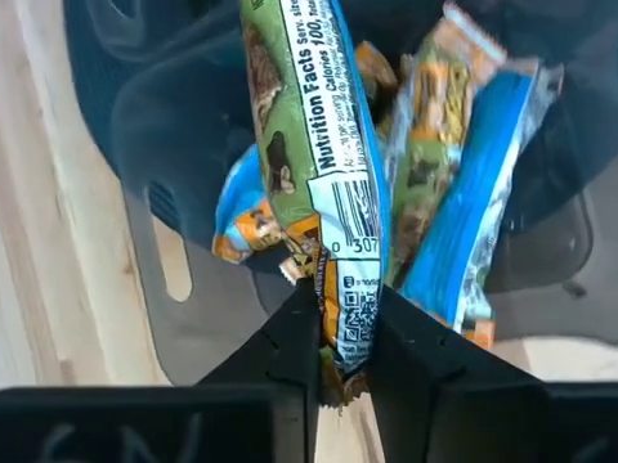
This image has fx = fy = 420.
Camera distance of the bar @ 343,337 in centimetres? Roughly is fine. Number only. 9
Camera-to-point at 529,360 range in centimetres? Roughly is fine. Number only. 20
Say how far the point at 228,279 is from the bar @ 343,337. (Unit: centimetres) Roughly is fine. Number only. 15
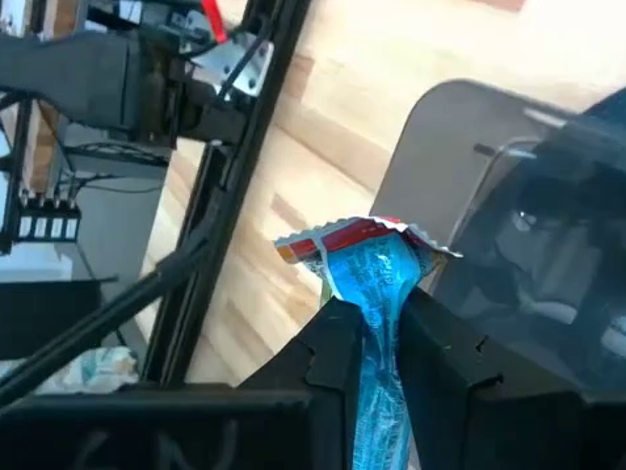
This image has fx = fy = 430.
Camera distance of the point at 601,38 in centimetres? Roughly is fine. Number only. 21
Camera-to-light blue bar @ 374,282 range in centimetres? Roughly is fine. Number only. 9
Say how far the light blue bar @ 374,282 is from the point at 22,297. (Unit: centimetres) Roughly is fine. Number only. 331
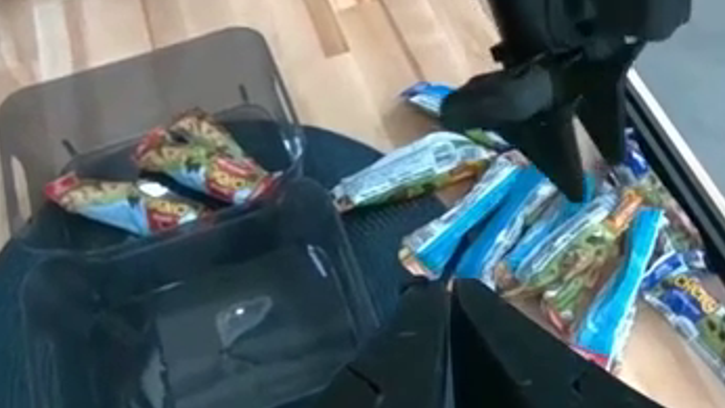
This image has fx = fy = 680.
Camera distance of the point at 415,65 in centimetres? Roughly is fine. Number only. 60
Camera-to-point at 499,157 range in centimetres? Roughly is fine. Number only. 52
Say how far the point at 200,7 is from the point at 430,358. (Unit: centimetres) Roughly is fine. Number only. 62
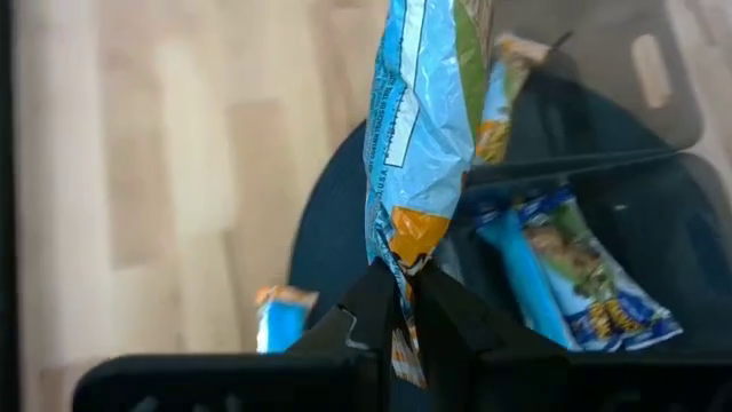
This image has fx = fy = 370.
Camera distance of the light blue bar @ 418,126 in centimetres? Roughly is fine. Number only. 9
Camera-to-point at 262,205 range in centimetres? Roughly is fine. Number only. 27
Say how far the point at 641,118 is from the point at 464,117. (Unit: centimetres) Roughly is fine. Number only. 27
